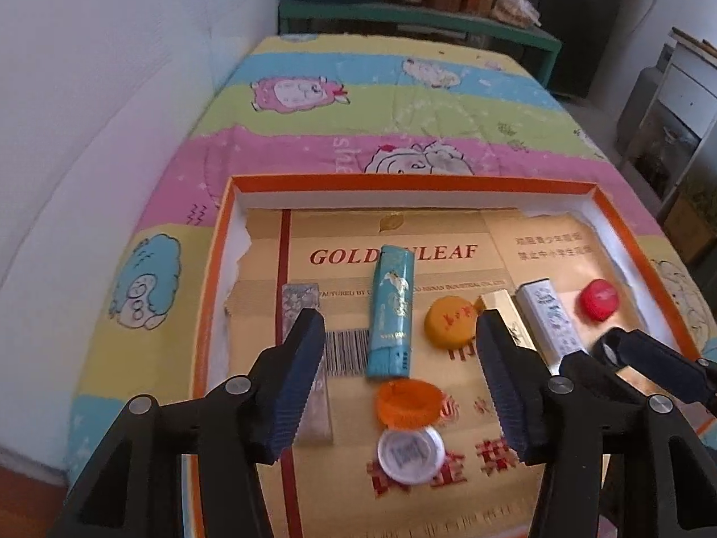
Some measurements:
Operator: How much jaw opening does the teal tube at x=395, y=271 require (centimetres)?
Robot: 2.1
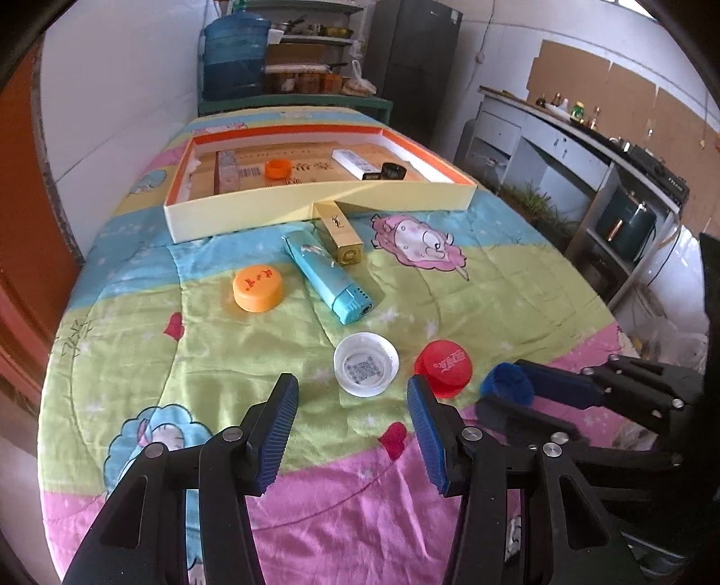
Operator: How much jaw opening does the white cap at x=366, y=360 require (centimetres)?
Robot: 3.1
